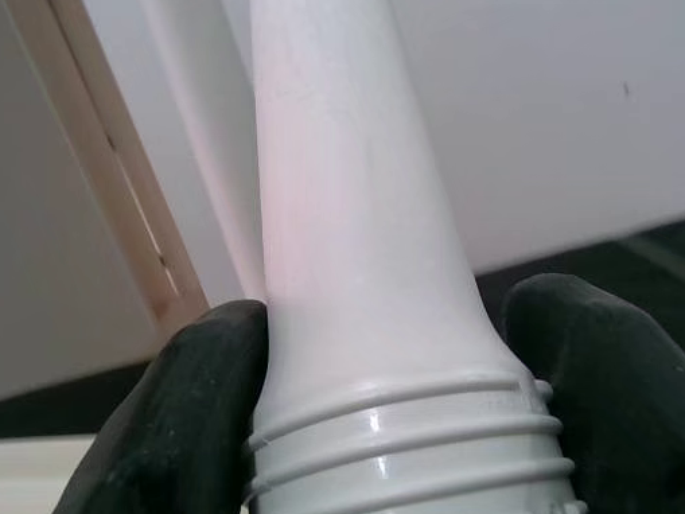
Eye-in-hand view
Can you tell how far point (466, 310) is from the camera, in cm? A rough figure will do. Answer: 8 centimeters
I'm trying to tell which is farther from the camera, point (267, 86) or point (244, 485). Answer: point (267, 86)
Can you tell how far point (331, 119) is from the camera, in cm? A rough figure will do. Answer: 8 centimeters
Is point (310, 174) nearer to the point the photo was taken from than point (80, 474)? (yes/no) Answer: no
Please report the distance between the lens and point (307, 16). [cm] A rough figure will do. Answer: 9 centimeters
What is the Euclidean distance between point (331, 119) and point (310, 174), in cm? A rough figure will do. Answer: 1 centimeter
